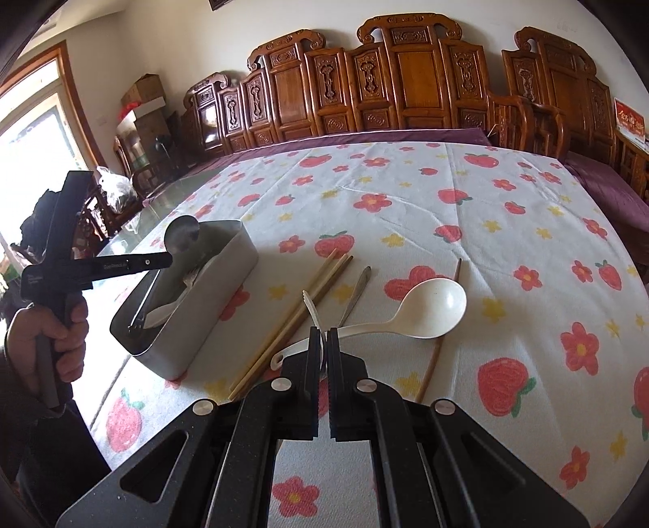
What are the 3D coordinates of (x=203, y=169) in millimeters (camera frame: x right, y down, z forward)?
(-782, -681, 1392)

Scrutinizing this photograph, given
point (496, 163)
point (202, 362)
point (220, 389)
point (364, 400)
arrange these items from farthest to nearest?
1. point (496, 163)
2. point (202, 362)
3. point (220, 389)
4. point (364, 400)

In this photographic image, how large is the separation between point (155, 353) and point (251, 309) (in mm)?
114

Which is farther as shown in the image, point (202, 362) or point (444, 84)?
point (444, 84)

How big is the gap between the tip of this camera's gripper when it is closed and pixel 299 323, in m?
0.107

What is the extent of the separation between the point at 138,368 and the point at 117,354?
74 millimetres

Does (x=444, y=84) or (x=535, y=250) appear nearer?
(x=535, y=250)

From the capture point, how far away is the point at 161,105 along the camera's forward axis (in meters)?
1.360

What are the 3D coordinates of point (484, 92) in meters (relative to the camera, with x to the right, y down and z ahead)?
(0.737, -0.826, 0.728)

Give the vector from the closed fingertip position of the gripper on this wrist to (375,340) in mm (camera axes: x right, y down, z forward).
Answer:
(43, 19, 74)

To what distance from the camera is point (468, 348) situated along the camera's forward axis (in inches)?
6.77

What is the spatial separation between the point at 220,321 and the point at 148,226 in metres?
0.551

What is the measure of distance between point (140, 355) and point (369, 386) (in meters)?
0.214

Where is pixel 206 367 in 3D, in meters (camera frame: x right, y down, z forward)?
(-0.117, 0.094, 0.219)

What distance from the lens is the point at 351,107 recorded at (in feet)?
3.470

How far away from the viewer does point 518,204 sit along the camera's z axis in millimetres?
281

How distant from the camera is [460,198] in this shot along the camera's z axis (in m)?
0.320

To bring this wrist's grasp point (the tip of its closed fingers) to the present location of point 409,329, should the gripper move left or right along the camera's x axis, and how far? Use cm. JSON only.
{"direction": "right", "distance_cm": 6.9}

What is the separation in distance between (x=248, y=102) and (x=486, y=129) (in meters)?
1.366

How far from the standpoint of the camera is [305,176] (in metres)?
0.495

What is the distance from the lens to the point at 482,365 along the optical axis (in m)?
0.158

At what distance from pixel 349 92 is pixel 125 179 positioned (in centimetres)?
173.7

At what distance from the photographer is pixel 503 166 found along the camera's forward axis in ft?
1.221

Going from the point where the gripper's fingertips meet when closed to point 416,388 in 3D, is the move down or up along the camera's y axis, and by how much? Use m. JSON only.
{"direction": "down", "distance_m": 0.049}

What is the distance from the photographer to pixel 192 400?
0.637 ft

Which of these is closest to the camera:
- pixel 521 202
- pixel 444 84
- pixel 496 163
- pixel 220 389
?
pixel 220 389

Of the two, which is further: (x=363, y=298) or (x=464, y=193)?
(x=464, y=193)
